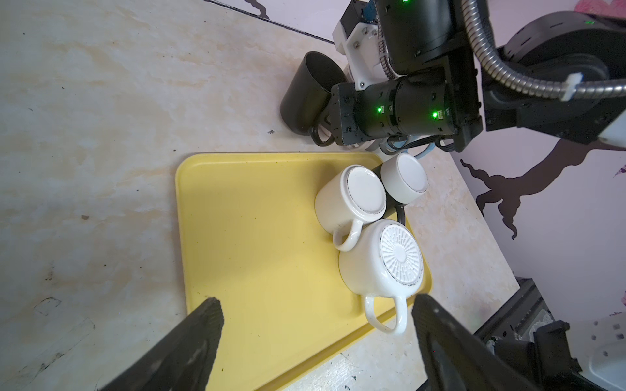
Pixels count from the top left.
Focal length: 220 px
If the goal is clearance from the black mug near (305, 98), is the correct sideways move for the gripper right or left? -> right
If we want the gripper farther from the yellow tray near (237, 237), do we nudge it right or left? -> right
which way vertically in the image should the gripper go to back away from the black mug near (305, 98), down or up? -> down
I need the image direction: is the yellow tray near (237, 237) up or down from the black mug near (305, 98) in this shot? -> down
